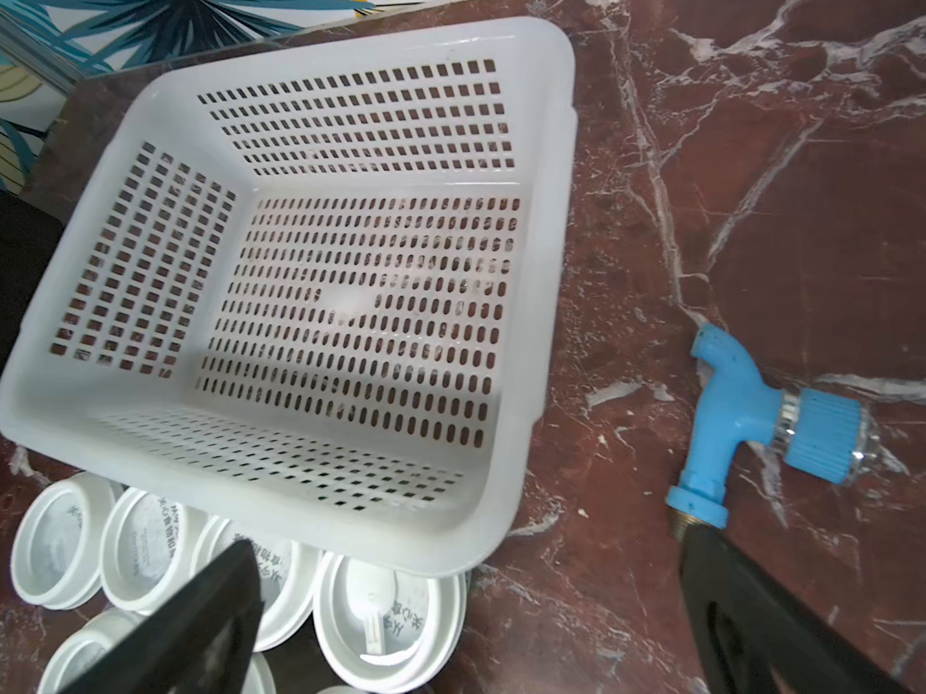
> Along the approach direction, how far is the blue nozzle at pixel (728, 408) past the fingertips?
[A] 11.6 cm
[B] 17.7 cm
A
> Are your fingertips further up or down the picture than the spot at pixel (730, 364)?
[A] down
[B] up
A
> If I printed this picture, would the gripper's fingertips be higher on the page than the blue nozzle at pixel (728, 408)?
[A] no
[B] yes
A
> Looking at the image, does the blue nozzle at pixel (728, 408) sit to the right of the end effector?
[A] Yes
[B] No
A
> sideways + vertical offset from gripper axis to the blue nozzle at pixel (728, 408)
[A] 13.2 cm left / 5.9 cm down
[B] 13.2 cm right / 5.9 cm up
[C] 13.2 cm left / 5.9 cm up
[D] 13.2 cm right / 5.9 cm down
D
